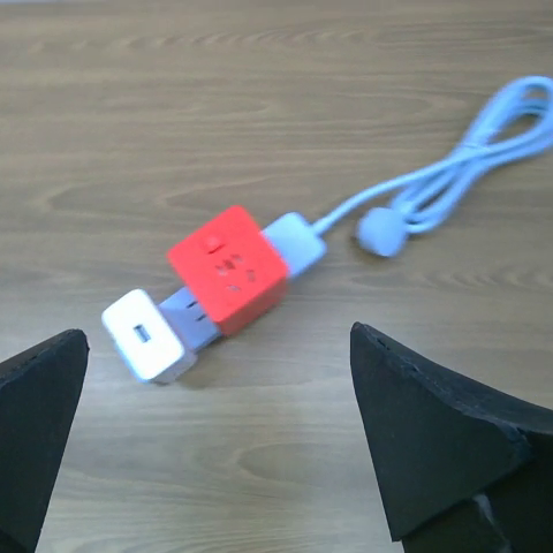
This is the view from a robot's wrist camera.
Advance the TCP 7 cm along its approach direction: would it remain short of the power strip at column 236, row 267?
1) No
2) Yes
2
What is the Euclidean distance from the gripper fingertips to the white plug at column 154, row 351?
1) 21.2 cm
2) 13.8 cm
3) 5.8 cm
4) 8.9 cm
2
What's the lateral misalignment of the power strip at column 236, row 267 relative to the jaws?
0.8 cm to the right
